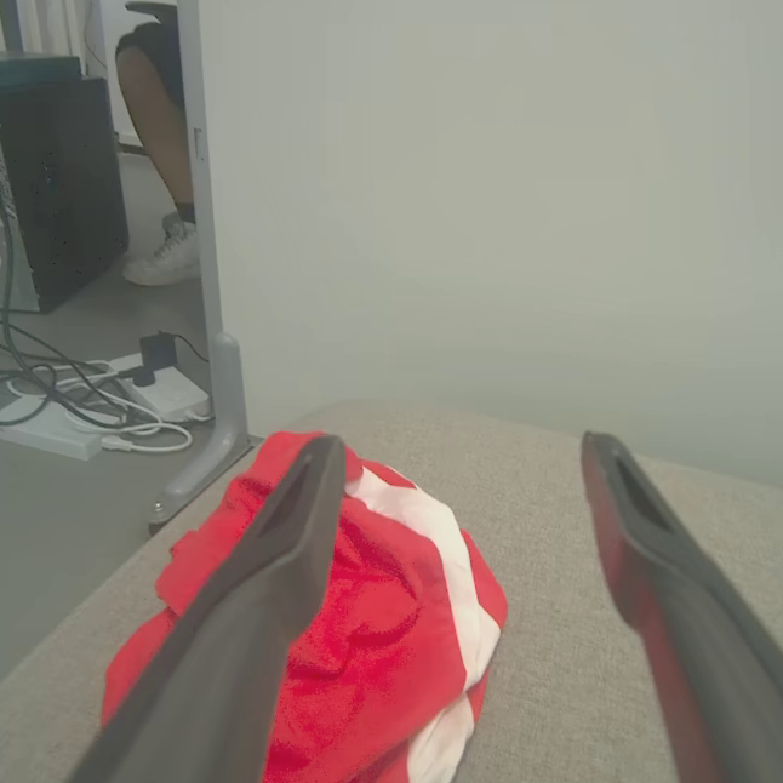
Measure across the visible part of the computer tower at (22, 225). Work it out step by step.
Real size ≈ 46.7 cm
Opposite edges: (5, 90), (34, 311)
Apparent size = sqrt((34 - 5)^2 + (311 - 90)^2) = 223 px
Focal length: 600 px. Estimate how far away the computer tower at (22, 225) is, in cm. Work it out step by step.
Distance = focal length * real size / apparent size = 600 * 46.7 / 223 = 125.7 cm
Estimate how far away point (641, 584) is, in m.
0.08
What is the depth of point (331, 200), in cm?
70.9
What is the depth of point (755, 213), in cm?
60.2
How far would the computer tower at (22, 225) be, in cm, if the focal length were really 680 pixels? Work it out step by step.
Distance = focal length * real size / apparent size = 680 * 46.7 / 223 = 142.4 cm
